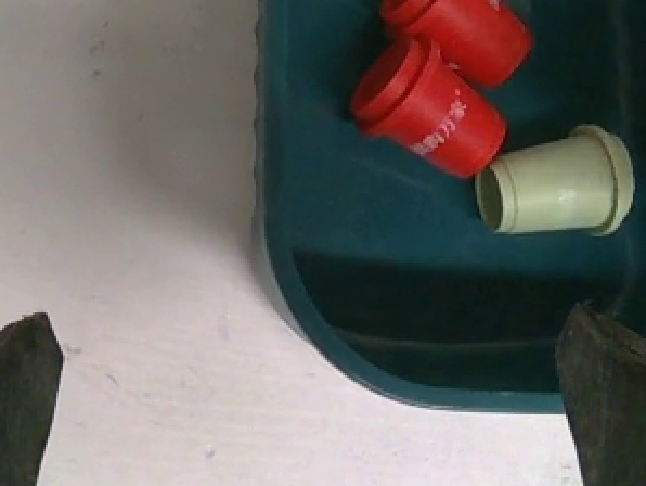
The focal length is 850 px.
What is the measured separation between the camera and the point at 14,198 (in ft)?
0.829

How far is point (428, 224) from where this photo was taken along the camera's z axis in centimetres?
29.2

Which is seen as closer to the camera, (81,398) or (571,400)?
(571,400)

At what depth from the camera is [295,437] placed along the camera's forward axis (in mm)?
273

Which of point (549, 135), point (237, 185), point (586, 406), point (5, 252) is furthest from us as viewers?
point (549, 135)

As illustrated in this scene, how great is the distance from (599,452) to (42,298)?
17.7 centimetres

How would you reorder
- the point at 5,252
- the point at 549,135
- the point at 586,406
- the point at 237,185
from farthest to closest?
1. the point at 549,135
2. the point at 237,185
3. the point at 5,252
4. the point at 586,406

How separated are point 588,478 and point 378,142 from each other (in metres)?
0.172

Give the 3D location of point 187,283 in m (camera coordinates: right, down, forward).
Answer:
(-0.043, 0.013, 0.267)

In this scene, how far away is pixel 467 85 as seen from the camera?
0.274 m

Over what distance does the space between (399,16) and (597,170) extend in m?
0.080

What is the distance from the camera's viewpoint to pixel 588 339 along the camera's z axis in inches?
5.24

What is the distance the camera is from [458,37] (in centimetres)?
27.4

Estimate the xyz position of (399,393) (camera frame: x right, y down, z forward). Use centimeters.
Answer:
(1.9, 3.7, 21.5)

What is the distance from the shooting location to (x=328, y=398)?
10.91 inches

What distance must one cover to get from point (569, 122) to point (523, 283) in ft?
0.202

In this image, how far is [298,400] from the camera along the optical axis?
27.4cm

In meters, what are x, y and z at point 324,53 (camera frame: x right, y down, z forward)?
(0.000, -0.064, 0.286)

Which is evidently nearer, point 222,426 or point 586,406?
point 586,406

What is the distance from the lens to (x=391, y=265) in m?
0.286

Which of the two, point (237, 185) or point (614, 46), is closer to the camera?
point (237, 185)

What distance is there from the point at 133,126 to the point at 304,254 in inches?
2.71

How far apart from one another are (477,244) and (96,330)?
5.16 inches
